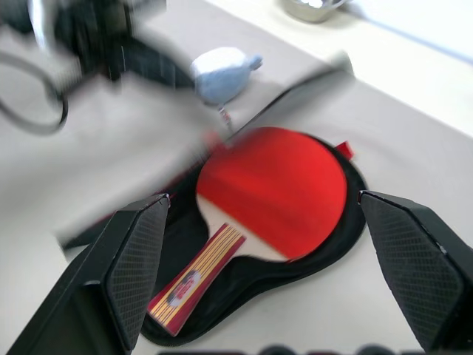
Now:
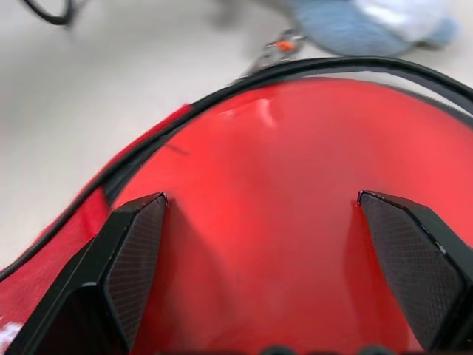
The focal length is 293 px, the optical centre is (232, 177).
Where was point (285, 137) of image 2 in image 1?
hidden
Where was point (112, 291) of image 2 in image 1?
on the gripper
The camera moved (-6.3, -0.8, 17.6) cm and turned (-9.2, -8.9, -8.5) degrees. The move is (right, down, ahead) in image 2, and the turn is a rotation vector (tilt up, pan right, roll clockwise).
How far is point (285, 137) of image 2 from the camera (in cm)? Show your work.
Same point in image 1: hidden, so can't triangulate
Estimated depth ≈ 11.5 cm
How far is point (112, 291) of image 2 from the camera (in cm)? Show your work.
Same point in image 1: it moves with the camera, so can't triangulate
Estimated depth ≈ 6.2 cm
